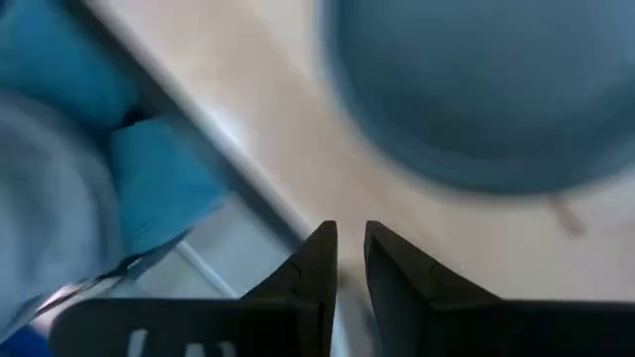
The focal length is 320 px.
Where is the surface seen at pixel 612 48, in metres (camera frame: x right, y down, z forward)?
(0.076, -0.035, 0.084)

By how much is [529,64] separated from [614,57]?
0.019 meters

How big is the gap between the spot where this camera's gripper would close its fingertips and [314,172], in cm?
3.9

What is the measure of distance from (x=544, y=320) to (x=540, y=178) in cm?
8.8

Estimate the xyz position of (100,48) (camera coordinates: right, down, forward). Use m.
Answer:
(-0.102, -0.061, 0.147)

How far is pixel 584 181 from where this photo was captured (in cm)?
10.2

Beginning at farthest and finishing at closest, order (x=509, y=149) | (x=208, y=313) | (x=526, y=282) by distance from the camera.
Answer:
(x=526, y=282) > (x=509, y=149) > (x=208, y=313)

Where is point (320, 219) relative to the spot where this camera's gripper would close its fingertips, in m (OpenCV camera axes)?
(-0.011, -0.001, 0.039)

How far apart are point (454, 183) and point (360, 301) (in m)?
0.082

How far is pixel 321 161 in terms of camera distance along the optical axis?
13.4cm

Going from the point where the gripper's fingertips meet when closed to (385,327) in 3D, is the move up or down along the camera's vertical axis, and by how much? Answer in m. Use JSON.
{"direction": "down", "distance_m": 0.019}

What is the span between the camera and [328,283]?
68mm

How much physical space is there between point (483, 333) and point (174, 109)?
0.149 metres

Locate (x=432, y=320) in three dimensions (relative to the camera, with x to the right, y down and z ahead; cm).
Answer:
(1.9, 2.4, 5.6)

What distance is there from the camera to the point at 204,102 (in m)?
0.140

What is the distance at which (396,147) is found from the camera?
11.9 centimetres

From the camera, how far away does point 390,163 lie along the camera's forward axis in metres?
0.123

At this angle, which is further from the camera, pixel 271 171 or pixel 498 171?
pixel 271 171

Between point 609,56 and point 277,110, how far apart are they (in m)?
0.104

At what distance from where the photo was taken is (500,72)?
95mm

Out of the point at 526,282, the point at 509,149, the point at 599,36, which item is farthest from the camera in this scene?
the point at 526,282

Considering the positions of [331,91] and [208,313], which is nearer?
[208,313]

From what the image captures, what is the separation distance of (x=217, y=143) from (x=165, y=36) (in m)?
0.048

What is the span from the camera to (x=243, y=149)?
145 mm

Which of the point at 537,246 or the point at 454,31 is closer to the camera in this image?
the point at 454,31

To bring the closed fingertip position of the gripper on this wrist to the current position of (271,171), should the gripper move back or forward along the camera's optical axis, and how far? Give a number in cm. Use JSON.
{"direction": "forward", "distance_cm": 3.7}

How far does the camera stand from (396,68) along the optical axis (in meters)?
0.106
